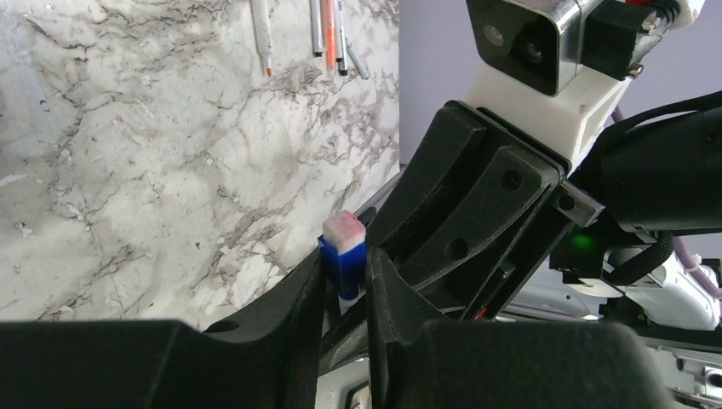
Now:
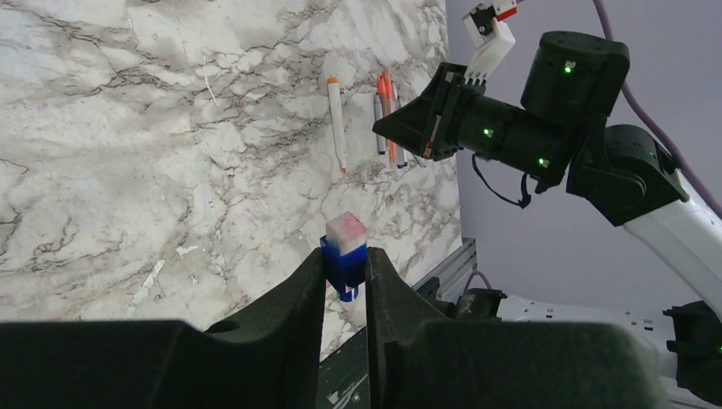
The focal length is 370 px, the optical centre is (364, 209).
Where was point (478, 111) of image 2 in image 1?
moved
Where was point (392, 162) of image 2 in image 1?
[329, 68]
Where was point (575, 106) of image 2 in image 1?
moved
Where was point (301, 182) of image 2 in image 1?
[208, 83]
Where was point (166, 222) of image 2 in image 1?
out of view
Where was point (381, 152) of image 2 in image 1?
[317, 53]
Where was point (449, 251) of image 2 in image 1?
[387, 178]
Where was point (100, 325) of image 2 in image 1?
on the gripper
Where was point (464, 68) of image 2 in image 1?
out of view
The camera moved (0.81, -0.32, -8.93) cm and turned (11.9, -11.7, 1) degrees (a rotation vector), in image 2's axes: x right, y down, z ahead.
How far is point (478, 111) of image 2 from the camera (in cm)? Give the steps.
Match in image 1: it moved, so can't triangulate
Estimated depth ≈ 36.3 cm
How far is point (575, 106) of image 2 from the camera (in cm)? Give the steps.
Match in image 1: it moved, so can't triangulate
Estimated depth ≈ 30.6 cm
